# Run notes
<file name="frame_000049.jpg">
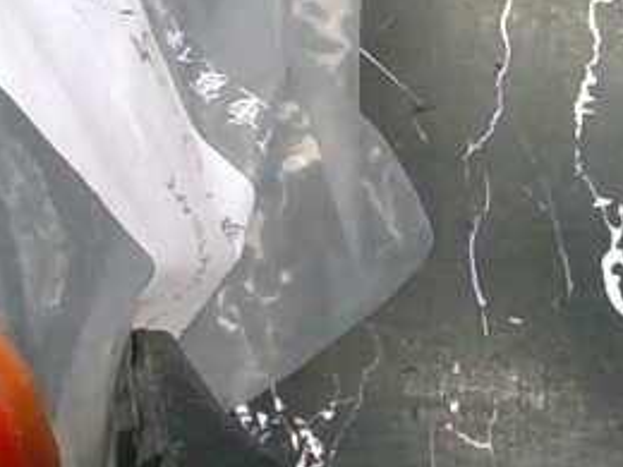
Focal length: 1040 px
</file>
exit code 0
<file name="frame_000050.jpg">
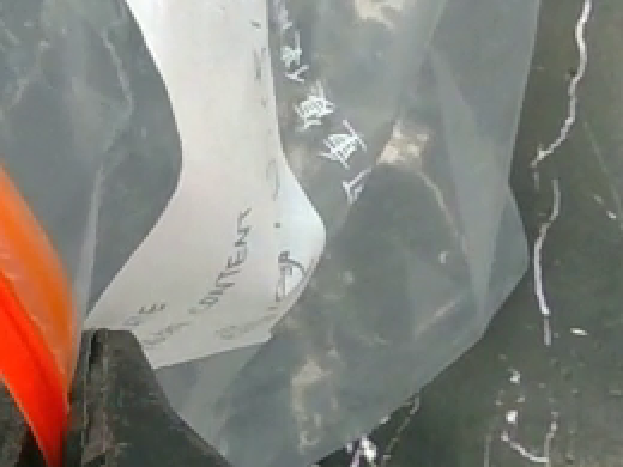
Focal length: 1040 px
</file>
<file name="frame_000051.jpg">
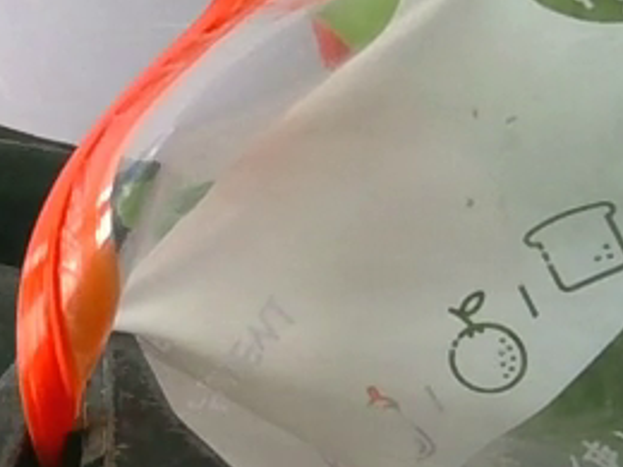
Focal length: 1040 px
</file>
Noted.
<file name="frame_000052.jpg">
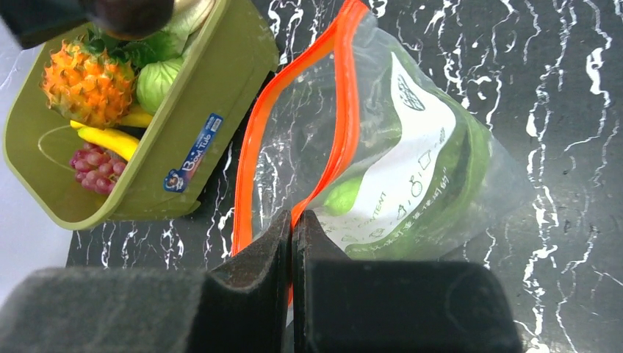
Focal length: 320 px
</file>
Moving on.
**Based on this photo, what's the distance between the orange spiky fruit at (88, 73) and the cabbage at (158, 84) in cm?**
7.9 cm

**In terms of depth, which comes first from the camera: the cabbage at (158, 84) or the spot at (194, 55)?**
the spot at (194, 55)

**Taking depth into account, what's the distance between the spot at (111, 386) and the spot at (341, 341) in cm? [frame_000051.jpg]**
5.2 cm

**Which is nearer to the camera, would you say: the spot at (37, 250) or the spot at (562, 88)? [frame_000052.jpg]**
the spot at (562, 88)

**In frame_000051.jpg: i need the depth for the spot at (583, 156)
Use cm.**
17.2 cm

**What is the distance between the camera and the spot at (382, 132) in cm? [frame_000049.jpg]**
36.7 cm

